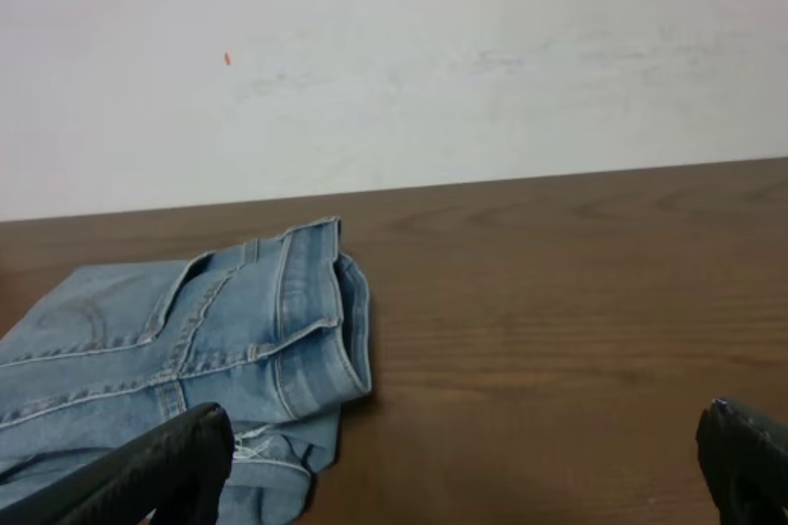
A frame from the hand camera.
* **required lateral move for the fabric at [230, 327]:** left
* **forward distance from the gripper tips along the gripper's pointing direction to the fabric (inches):** 6
